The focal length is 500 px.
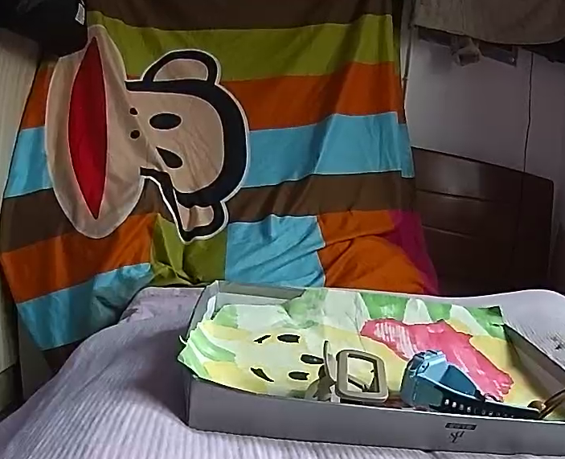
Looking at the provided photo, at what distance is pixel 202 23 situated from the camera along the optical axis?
5.389 ft

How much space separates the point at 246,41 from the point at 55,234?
0.917 metres

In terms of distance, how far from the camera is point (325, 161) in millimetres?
1581

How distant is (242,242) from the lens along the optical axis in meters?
1.399

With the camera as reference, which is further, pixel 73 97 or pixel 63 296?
pixel 73 97

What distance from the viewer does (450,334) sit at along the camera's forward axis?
20.10 inches

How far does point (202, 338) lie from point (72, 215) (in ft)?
3.414

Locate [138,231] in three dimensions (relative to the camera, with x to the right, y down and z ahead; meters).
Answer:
(-0.386, -0.006, 1.309)

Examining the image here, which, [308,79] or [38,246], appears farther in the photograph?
[308,79]

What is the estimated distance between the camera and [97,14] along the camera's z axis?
145.9 centimetres

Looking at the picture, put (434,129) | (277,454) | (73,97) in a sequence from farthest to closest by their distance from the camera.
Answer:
(434,129), (73,97), (277,454)

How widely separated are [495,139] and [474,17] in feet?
1.655

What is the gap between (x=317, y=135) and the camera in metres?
1.617

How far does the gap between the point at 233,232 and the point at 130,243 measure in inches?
11.84

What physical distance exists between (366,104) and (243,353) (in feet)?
4.599

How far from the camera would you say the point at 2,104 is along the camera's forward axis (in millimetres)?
1206

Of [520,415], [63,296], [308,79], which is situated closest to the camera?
[520,415]

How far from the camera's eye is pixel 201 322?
423 mm

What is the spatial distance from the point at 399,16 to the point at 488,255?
0.995m

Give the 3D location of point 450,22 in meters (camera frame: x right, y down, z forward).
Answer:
(0.613, -0.840, 1.723)

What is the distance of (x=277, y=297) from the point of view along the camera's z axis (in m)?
0.531

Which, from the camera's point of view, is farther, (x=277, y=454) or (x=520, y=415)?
(x=520, y=415)

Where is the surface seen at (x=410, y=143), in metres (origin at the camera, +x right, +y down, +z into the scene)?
(0.468, -0.341, 1.812)
